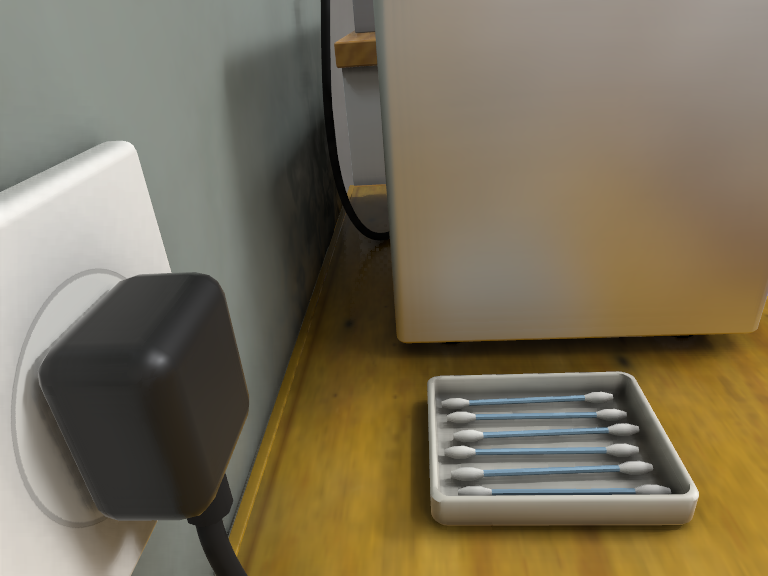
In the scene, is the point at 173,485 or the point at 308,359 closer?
the point at 173,485

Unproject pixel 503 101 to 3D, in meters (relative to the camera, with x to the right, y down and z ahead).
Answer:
(0.048, -0.075, 0.218)

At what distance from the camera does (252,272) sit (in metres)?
0.237

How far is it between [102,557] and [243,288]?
0.128 m

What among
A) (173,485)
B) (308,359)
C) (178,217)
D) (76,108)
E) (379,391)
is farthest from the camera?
(308,359)

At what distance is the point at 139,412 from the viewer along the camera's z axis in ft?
0.293

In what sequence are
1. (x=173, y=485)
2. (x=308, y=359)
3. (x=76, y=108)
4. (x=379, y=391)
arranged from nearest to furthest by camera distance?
(x=173, y=485) → (x=76, y=108) → (x=379, y=391) → (x=308, y=359)

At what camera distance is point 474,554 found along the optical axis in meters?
0.183

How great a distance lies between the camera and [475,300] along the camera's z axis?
0.262 m

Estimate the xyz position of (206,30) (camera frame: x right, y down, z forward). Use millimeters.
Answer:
(-64, -92, 196)

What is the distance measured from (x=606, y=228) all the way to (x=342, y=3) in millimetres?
2329

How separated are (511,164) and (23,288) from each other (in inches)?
7.38

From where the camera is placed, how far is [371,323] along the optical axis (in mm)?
316

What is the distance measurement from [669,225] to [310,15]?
28.4 centimetres

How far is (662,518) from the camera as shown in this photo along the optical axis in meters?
0.184

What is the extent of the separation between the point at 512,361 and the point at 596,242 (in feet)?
0.236

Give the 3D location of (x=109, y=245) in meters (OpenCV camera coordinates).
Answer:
(-0.058, -0.009, 0.115)

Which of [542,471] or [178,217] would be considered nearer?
[178,217]

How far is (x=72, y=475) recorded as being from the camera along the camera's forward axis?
100 millimetres

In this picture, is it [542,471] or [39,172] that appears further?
[542,471]

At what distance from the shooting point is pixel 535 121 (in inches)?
8.71

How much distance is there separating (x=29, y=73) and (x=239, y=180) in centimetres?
11.9

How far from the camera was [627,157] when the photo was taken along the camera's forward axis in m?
0.226
